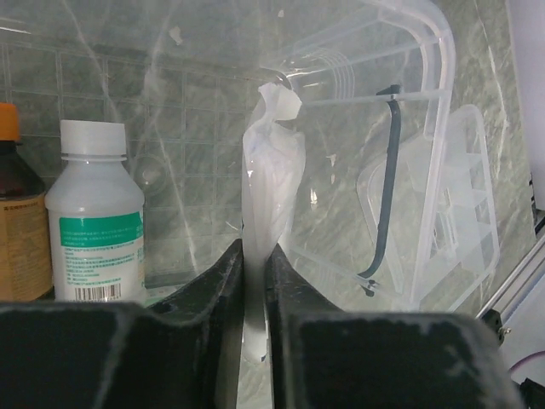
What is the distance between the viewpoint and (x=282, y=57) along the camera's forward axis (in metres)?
0.235

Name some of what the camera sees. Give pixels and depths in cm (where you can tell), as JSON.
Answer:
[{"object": "brown bottle", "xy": [18, 222], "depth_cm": 14.3}, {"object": "white plastic packet", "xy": [272, 170]}, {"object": "green label", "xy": [94, 226], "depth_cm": 15.6}]

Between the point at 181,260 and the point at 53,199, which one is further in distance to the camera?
the point at 181,260

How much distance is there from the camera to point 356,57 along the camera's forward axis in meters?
0.268

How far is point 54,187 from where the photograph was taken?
0.514ft

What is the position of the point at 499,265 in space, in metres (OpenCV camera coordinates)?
(0.315, 0.081, 0.457)

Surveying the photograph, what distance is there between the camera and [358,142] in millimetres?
286

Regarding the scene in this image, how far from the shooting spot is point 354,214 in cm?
29.9

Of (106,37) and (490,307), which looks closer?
(106,37)

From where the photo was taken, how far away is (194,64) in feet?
0.681

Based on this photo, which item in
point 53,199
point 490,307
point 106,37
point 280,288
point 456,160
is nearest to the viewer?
point 280,288

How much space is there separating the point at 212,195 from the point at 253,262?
111 mm

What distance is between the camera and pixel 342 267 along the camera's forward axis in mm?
305

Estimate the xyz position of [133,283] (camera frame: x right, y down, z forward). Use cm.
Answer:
(-7.1, 4.0, 17.1)

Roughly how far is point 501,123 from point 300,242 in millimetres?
302

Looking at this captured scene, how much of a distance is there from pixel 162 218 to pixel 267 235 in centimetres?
11.1

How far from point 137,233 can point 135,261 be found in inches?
0.55

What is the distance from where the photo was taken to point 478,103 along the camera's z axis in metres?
0.359
